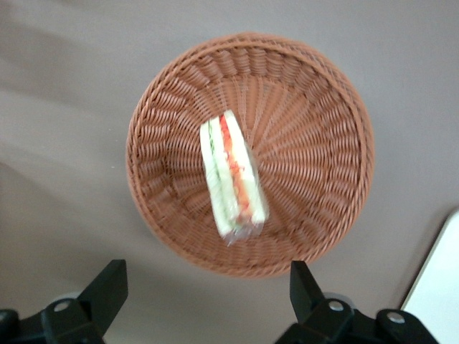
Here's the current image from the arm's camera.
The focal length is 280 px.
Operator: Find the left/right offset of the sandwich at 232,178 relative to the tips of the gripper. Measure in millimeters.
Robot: About 13 millimeters right.
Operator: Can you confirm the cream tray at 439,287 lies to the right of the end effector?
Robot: yes
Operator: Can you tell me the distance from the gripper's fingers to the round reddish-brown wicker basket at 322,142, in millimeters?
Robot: I estimate 253 millimeters.
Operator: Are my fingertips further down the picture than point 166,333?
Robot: No.
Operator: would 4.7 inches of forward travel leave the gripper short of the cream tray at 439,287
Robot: yes
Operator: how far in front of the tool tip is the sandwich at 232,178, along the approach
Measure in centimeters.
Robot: 13.0 centimeters from the fingertips.
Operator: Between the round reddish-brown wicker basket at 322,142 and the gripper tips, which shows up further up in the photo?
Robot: In the photo, the round reddish-brown wicker basket at 322,142 appears further up.
